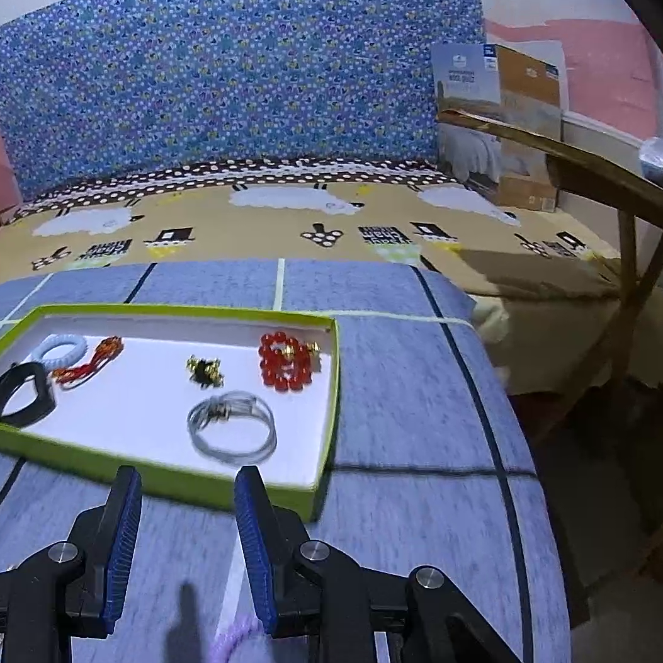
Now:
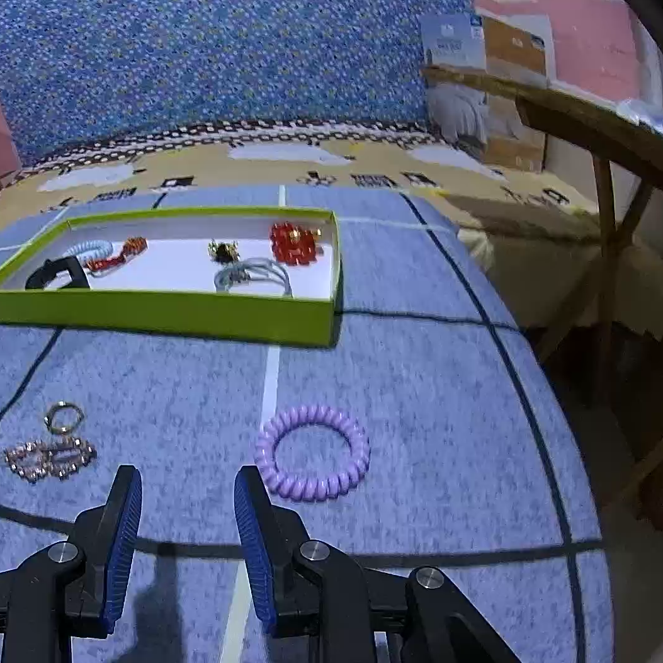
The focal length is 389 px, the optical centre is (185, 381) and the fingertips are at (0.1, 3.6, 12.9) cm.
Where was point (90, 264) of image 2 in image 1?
[60, 373]
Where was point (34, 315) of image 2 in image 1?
out of view
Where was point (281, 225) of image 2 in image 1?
[272, 335]
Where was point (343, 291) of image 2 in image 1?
[337, 436]
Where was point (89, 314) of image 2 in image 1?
[48, 456]
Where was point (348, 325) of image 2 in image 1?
[336, 490]
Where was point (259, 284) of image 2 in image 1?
[241, 420]
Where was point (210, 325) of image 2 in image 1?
[178, 482]
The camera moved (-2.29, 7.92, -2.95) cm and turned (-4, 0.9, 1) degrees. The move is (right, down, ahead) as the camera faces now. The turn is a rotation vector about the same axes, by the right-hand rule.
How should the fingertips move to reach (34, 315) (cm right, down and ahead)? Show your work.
Same point in image 1: out of view, so can't triangulate
Depth by eye ≈ 28.1 cm
Right of the camera ≈ -11.6 cm
Down from the camera ≈ -5.1 cm
From the fingertips = (right, down, depth) - fingertips = (-11.6, -5.1, 28.1) - (0.1, 3.6, 12.9) = (-11.7, -8.7, 15.2) cm
Is that point where the fingertips would close? no
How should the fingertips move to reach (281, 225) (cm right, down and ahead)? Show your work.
Same point in image 1: (272, 335)
Lens distortion: too large to triangulate
Depth by eye ≈ 30.7 cm
Right of the camera ≈ 8.2 cm
Down from the camera ≈ -13.3 cm
From the fingertips = (right, down, depth) - fingertips = (8.2, -13.3, 30.7) - (0.1, 3.6, 12.9) = (8.1, -16.9, 17.8) cm
Is that point where the fingertips would close? no
